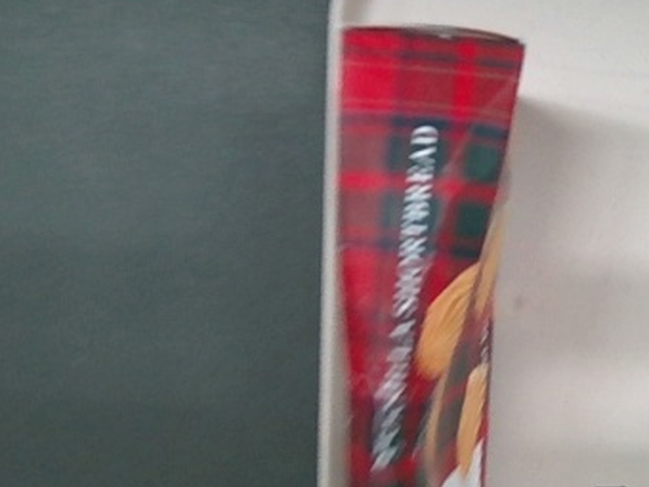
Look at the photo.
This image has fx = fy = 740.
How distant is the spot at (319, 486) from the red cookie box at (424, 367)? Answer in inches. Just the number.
5.3
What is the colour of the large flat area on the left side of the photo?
Dark greenish grey
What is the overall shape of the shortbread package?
A long rectangular box
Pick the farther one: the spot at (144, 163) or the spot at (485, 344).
spot at (144, 163)
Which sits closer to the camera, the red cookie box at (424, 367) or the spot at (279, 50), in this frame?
red cookie box at (424, 367)
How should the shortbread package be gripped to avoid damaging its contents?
Gently, by its narrow sides
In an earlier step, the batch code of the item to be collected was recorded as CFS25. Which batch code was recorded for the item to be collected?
The recorded batch code was CFS25.
